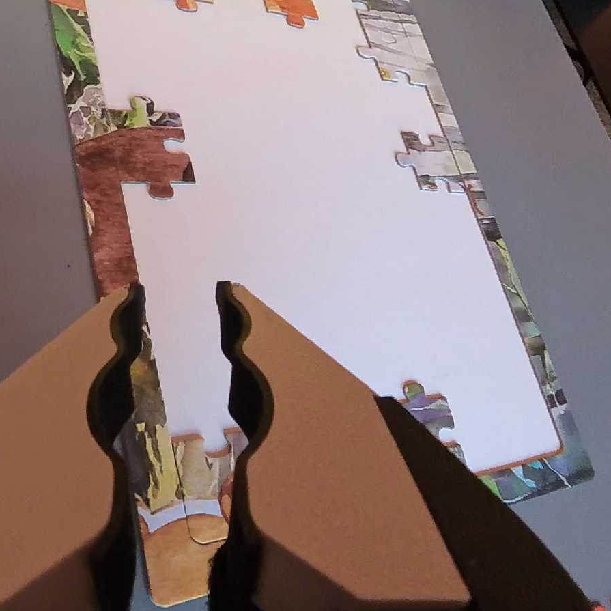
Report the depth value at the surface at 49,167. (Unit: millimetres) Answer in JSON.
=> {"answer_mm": 195}
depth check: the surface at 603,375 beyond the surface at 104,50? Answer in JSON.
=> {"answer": true}
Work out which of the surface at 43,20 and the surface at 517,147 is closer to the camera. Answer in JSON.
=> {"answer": "surface at 43,20"}
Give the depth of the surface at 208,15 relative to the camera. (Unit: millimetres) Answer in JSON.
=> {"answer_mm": 269}
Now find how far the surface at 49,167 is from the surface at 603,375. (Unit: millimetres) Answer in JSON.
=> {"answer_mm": 285}
